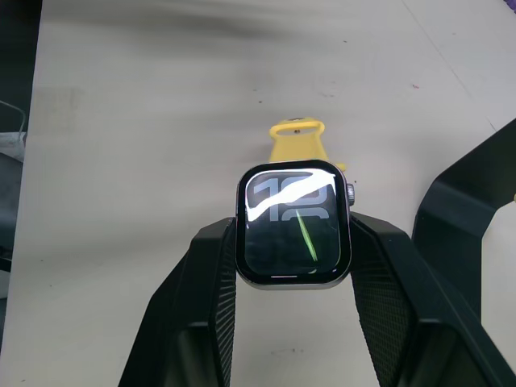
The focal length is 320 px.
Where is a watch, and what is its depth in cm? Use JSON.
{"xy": [293, 203], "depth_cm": 9.6}
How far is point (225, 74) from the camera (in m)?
0.271
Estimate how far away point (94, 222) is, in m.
0.187
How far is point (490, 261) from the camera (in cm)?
23.9
